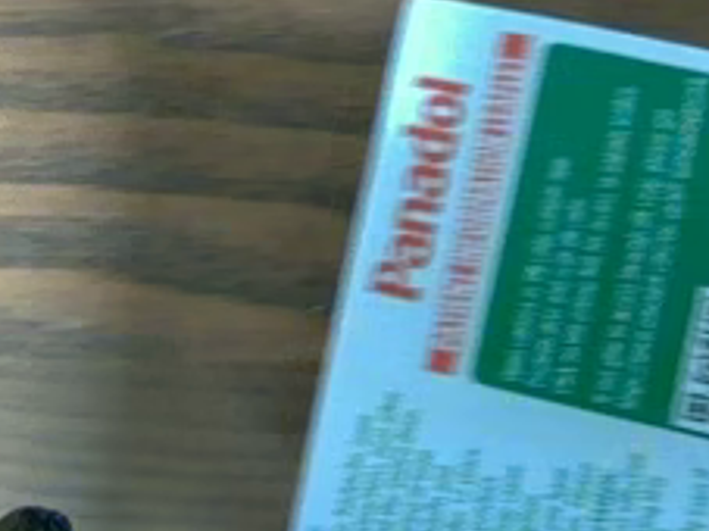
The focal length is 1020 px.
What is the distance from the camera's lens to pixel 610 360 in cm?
9.6

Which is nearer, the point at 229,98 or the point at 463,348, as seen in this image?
the point at 463,348

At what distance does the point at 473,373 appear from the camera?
0.099m

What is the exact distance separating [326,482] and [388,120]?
0.036m

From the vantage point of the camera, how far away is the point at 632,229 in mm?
96

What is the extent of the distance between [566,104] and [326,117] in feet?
0.132

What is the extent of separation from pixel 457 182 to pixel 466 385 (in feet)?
0.065

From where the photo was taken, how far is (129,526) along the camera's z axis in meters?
0.135

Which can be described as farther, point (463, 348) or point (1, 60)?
point (1, 60)

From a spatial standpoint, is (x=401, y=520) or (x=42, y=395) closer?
(x=401, y=520)

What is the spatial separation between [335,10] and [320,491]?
6.1cm

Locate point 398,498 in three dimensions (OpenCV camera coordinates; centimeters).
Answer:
(0.4, 2.2, 10.0)

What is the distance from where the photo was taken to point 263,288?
131mm

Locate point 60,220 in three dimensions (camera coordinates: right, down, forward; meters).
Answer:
(-0.038, -0.006, 0.137)

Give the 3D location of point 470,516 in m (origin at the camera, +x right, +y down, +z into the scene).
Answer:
(0.011, 0.024, 0.099)

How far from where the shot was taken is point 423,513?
10.0 cm

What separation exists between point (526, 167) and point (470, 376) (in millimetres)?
21

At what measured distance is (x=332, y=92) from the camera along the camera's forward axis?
12.9 centimetres

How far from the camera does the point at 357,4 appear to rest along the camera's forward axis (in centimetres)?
12.8

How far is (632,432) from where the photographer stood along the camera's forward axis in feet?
0.314

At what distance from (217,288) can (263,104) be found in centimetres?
2.4
